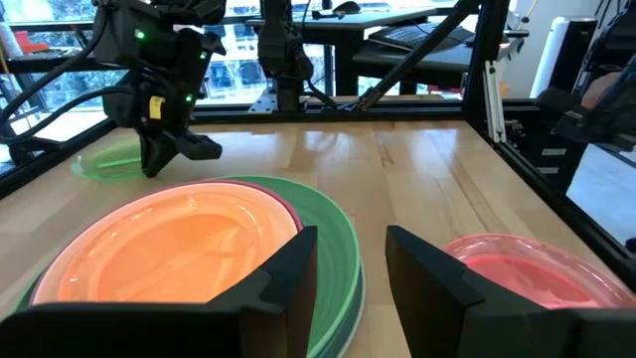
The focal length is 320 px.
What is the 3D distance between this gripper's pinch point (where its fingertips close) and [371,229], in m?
0.254

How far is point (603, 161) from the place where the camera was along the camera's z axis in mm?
2075

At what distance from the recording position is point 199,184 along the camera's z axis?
325mm

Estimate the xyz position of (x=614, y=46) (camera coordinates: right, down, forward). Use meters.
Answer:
(0.507, -0.235, 0.550)

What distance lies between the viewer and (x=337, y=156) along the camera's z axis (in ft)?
1.684

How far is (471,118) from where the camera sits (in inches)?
24.28

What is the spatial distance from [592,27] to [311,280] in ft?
5.832

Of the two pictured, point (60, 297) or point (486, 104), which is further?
point (486, 104)

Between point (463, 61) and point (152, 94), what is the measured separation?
73.4 centimetres

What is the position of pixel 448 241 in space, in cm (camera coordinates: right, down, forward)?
(13.4, 6.2, 33.7)

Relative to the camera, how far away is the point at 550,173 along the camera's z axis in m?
0.666

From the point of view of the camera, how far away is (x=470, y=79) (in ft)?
1.950

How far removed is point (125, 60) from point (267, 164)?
0.225 meters

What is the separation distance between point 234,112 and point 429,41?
39.6cm

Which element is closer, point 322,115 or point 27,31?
point 322,115

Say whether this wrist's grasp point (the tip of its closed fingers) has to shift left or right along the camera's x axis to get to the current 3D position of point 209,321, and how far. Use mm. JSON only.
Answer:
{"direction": "left", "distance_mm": 22}

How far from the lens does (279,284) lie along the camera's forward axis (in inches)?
2.57

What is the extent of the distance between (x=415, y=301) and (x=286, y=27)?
57.4 cm

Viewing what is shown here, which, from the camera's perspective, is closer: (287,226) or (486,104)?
(287,226)

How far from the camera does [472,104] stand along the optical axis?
60.7 cm

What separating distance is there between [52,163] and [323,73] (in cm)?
71.9

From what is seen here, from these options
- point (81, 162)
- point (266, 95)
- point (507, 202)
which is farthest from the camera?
point (266, 95)

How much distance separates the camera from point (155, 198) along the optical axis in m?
0.299

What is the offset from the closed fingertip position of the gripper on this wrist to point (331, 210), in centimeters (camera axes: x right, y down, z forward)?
(0.0, 0.8, 20.7)

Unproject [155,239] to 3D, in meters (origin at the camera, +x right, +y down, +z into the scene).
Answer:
(-0.147, 0.050, 0.284)

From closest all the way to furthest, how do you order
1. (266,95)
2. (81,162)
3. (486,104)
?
1. (81,162)
2. (486,104)
3. (266,95)

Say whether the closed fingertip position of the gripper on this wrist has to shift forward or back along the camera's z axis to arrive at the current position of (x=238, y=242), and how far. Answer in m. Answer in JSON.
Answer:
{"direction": "forward", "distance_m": 0.177}
